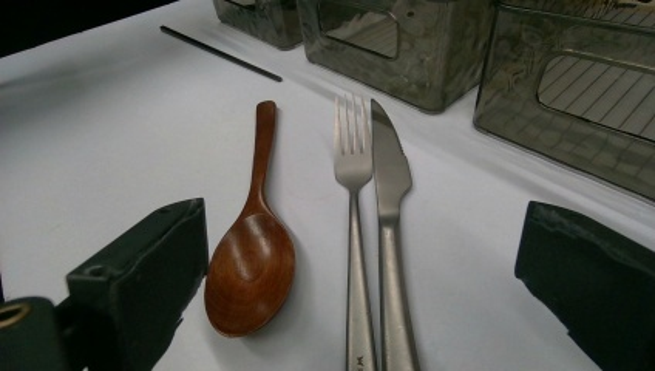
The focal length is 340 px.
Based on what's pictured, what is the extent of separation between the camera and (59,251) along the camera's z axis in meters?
0.193

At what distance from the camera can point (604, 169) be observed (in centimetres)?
17.1

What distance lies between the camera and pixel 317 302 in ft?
0.494

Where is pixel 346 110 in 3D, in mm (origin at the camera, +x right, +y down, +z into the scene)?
(15, -56, 249)

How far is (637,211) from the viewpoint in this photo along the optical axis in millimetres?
161

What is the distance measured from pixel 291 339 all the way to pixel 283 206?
75 mm

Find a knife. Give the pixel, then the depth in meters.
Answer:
(391, 186), 0.190 meters

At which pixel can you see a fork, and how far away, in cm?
(354, 178), 19.9 cm

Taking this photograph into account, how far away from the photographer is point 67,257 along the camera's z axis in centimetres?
18.9

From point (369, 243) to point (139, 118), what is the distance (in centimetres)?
23.2

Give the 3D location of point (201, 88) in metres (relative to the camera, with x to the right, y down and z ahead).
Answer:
(-0.114, -0.088, 0.306)

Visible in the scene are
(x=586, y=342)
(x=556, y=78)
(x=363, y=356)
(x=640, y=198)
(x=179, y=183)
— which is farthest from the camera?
(x=556, y=78)

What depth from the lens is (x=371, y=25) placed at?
0.772 ft

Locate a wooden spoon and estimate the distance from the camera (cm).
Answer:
(252, 262), 15.6 cm

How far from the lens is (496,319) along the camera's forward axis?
0.443ft

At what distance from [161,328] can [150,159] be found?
7.90 inches

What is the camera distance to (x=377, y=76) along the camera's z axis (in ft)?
0.827

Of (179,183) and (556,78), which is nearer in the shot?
(179,183)

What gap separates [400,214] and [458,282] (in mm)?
45

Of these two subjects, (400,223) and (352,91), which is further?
(352,91)
